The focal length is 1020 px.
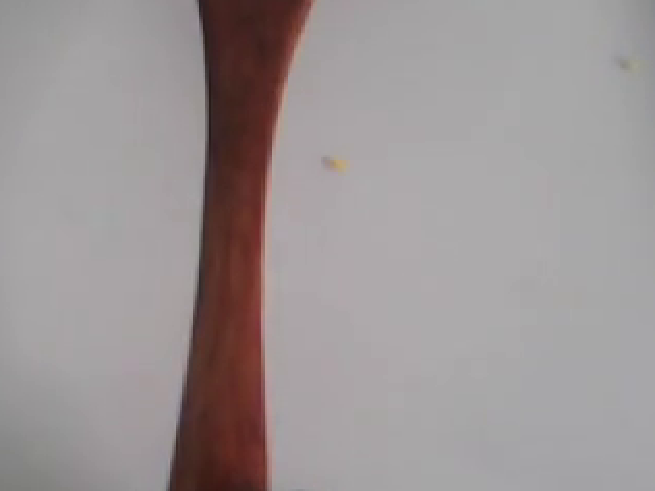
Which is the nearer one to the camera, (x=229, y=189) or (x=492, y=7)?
(x=229, y=189)

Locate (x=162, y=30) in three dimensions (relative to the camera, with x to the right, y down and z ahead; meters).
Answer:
(-0.025, -0.033, 0.155)

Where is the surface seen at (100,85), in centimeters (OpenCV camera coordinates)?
(-3.4, -2.4, 15.2)

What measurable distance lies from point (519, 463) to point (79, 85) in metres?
0.085

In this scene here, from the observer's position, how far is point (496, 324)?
15.3 centimetres

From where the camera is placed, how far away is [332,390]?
0.484 ft

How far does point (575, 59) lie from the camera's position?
0.539 feet

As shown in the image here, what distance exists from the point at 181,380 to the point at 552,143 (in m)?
0.067

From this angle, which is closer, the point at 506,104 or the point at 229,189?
the point at 229,189

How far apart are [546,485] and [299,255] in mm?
48

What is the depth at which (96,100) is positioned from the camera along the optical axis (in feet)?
0.496

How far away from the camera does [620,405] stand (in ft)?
0.504

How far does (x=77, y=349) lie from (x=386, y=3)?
0.071 m

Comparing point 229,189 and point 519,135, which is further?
point 519,135

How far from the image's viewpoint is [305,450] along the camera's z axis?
145 mm

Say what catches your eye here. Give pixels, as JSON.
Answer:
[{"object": "spoon", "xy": [233, 260]}]

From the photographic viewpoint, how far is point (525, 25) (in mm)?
164

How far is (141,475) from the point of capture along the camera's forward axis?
0.461 feet
